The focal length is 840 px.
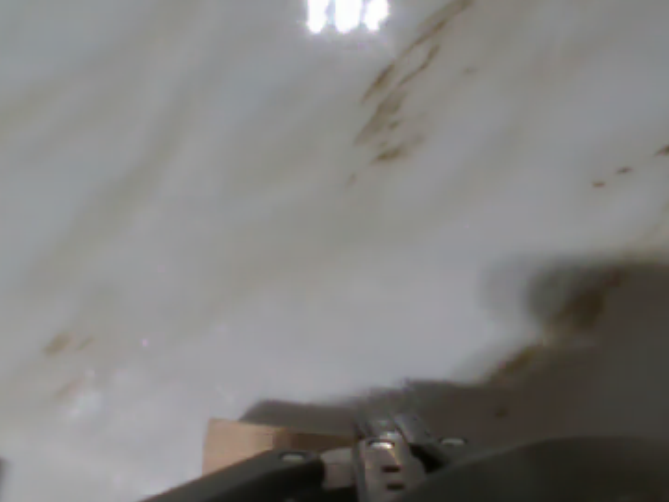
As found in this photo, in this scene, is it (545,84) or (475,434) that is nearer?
(475,434)

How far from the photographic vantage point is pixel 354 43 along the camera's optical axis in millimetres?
321

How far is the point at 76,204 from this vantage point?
312 millimetres

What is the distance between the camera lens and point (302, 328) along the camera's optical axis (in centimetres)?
30.0

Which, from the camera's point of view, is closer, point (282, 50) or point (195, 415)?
point (195, 415)

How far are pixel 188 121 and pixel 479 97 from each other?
109 mm

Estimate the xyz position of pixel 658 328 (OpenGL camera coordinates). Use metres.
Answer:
(0.108, -0.026, -0.297)

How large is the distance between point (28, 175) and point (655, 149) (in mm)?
230

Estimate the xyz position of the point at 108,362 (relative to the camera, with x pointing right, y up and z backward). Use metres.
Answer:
(-0.082, -0.041, -0.300)

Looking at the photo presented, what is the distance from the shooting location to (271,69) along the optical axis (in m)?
0.32

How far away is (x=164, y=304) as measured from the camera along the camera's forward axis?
303mm

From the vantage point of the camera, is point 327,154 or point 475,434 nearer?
point 475,434

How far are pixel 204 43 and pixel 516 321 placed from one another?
15.6 centimetres

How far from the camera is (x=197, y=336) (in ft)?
0.99

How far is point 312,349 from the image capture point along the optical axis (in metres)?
0.30

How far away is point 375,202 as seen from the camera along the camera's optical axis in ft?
1.01

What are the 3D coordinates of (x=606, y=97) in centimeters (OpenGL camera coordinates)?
(9.7, 5.5, -31.3)

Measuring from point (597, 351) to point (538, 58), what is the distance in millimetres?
107

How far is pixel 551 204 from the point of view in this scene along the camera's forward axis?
306 millimetres

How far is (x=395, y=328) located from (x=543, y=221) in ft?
0.21

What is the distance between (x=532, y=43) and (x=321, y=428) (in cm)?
16.0
